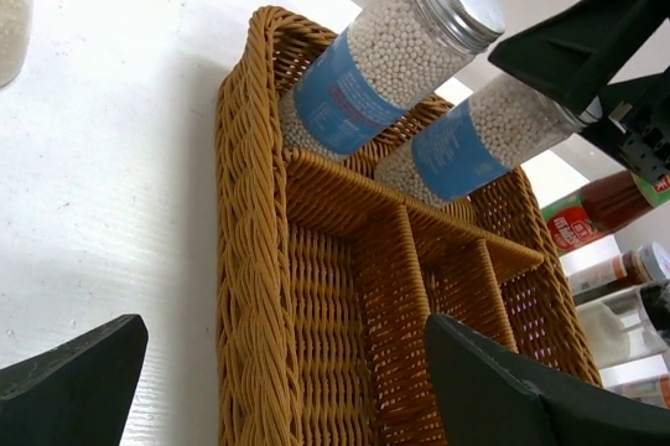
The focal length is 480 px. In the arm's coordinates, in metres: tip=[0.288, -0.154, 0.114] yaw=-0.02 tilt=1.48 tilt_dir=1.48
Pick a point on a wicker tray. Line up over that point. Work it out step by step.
Wicker tray: at (336, 264)
Spot straight below the gripper: (152, 407)
Gap right in the image ≈ 0.102 m
Gap up in the image ≈ 0.110 m
Image right, in the arm's axes = (cos(yaw), sin(yaw)) = (cos(-0.02), sin(-0.02)) = (1.000, -0.020)
Image up, in the arm's axes = (-sin(yaw), cos(yaw)) = (0.020, 1.000)
Move = gap right · image right + gap up · image up = 0.102 · (1.000, -0.020) + 0.110 · (0.020, 1.000) = (0.104, 0.108) m
New position = tip + move = (0.288, -0.154) + (0.104, 0.108) = (0.392, -0.046) m
Length of the move = √(0.104² + 0.108²) = 0.150 m
Already lined up (within 0.02 m)? 0.150 ≥ 0.02, so no
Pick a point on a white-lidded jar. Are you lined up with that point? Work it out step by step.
White-lidded jar: at (435, 17)
Spot straight below the gripper: (152, 407)
Gap right in the image ≈ 0.051 m
Gap up in the image ≈ 0.157 m
Image right, in the arm's axes = (cos(yaw), sin(yaw)) = (cos(-0.02), sin(-0.02)) = (1.000, -0.020)
Image up, in the arm's axes = (-sin(yaw), cos(yaw)) = (0.020, 1.000)
Move = gap right · image right + gap up · image up = 0.051 · (1.000, -0.020) + 0.157 · (0.020, 1.000) = (0.054, 0.156) m
New position = tip + move = (0.288, -0.154) + (0.054, 0.156) = (0.342, 0.002) m
Length of the move = √(0.054² + 0.156²) = 0.165 m
Lined up (within 0.02 m)? 0.165 ≥ 0.02, so no
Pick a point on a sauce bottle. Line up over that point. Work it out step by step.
Sauce bottle: at (611, 202)
Spot straight below the gripper: (152, 407)
Gap right in the image ≈ 0.346 m
Gap up in the image ≈ 0.220 m
Image right, in the arm's axes = (cos(yaw), sin(yaw)) = (cos(-0.02), sin(-0.02)) = (1.000, -0.020)
Image up, in the arm's axes = (-sin(yaw), cos(yaw)) = (0.020, 1.000)
Move = gap right · image right + gap up · image up = 0.346 · (1.000, -0.020) + 0.220 · (0.020, 1.000) = (0.350, 0.213) m
New position = tip + move = (0.288, -0.154) + (0.350, 0.213) = (0.638, 0.059) m
Length of the move = √(0.350² + 0.213²) = 0.410 m
Already lined up (within 0.02 m)? 0.410 ≥ 0.02, so no
